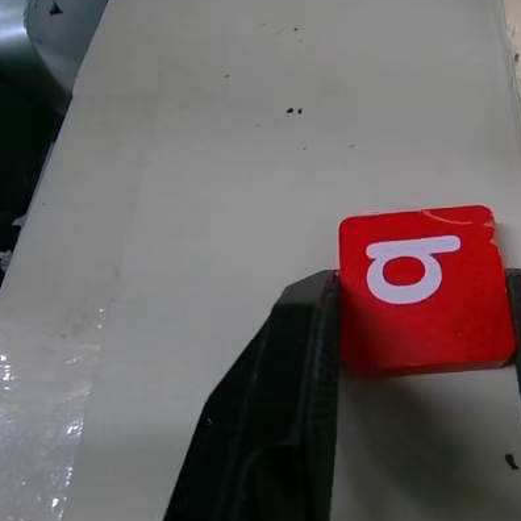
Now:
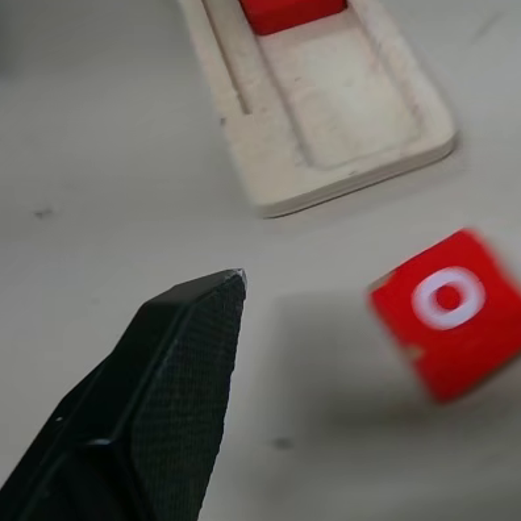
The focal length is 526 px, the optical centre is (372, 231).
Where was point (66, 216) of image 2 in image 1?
[321, 119]
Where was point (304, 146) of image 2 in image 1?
out of view
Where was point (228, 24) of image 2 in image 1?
out of view
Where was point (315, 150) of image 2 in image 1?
out of view
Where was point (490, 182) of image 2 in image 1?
out of view
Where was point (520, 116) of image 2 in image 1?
out of view
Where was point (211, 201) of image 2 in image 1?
[480, 147]
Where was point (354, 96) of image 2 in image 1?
out of view
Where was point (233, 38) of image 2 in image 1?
out of view
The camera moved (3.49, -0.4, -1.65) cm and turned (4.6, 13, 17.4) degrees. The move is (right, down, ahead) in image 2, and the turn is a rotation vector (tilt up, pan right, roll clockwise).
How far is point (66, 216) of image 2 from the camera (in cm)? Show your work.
Match in image 1: (321, 119)
Lens distortion: small
Without the rotation = (321, 119) rotated by (-4.6, -13, -17.4) degrees = (172, 197)
Disparity in x = 172 − 66 = 106 px
Pixels from centre = 172 − 372 = -200 px
Depth = (focal length × move right − pixels from centre × move ahead) / disparity = (526 × 3.49 − (-200) × (-1.65)) / 106 = (1835.74 − 330) / 106 = 1505.74 / 106 = 14.2 cm
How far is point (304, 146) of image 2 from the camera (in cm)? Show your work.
Match in image 1: out of view, so can't triangulate
Depth by eye ≈ 14.4 cm
